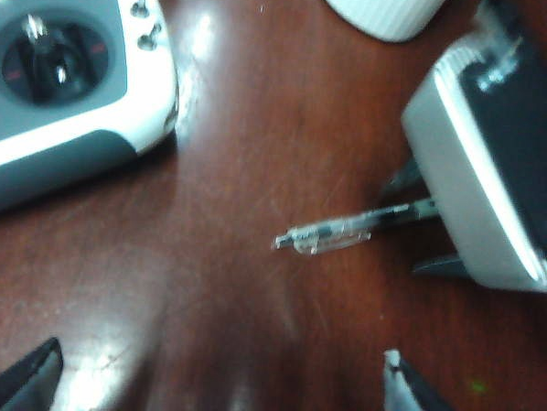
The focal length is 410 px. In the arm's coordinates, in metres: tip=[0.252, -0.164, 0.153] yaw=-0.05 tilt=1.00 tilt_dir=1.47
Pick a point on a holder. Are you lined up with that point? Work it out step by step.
Holder: at (387, 3)
Spot straight below the gripper: (216, 388)
Gap right in the picture ≈ 0.093 m
Gap up in the picture ≈ 0.229 m
Picture right, in the arm's axes = (cos(yaw), sin(yaw)) = (cos(-0.05), sin(-0.05)) = (0.999, -0.050)
Picture up, in the arm's axes = (-sin(yaw), cos(yaw)) = (0.050, 0.999)
Move = gap right * picture right + gap up * picture up = 0.093 * (0.999, -0.050) + 0.229 * (0.050, 0.999) = (0.104, 0.224) m
Goal = tip + move = (0.252, -0.164) + (0.104, 0.224) = (0.356, 0.060) m
Length of the move = sqrt(0.104^2 + 0.224^2) = 0.247 m
Lined up (within 0.02 m)? 0.247 >= 0.02, so no
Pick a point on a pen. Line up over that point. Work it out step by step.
Pen: at (327, 233)
Spot straight below the gripper: (216, 388)
Gap right in the picture ≈ 0.057 m
Gap up in the picture ≈ 0.081 m
Picture right, in the arm's axes = (cos(yaw), sin(yaw)) = (cos(-0.05), sin(-0.05)) = (0.999, -0.050)
Picture up, in the arm's axes = (-sin(yaw), cos(yaw)) = (0.050, 0.999)
Move = gap right * picture right + gap up * picture up = 0.057 * (0.999, -0.050) + 0.081 * (0.050, 0.999) = (0.061, 0.078) m
Goal = tip + move = (0.252, -0.164) + (0.061, 0.078) = (0.313, -0.086) m
Length of the move = sqrt(0.061^2 + 0.078^2) = 0.099 m
Lined up before the move (within 0.02 m)? 0.099 >= 0.02, so no
